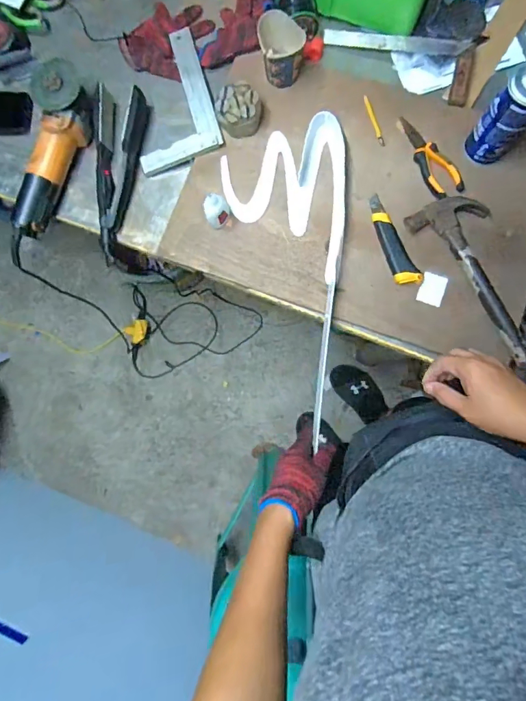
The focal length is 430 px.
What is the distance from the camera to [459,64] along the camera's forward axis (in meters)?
0.69

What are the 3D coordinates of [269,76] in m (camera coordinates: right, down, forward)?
(0.012, -0.475, 0.705)

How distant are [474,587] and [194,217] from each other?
62.3cm

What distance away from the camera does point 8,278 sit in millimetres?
1571

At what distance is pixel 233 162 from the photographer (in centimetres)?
71.7

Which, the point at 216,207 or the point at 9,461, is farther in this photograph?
the point at 9,461

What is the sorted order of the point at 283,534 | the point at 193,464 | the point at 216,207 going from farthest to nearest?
the point at 193,464 > the point at 216,207 > the point at 283,534

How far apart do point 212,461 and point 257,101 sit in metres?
1.03

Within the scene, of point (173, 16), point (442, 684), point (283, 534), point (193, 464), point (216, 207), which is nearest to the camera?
point (442, 684)

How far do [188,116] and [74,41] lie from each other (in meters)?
0.27

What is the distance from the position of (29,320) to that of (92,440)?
1.593 ft

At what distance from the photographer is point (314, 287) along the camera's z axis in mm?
700

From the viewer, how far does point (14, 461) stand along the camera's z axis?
144.9 centimetres

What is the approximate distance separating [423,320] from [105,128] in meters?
0.64

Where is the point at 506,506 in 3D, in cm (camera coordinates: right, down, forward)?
(19.1, 12.1, 34.0)

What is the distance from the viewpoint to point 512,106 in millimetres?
552

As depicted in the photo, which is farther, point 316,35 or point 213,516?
point 213,516

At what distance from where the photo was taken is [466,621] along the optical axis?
0.863 ft

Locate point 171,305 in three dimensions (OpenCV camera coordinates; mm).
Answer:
(-312, -158, 1465)

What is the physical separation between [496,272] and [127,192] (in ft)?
2.08

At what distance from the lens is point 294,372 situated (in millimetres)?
1471

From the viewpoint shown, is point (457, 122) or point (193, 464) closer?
point (457, 122)

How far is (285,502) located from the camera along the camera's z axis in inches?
22.08
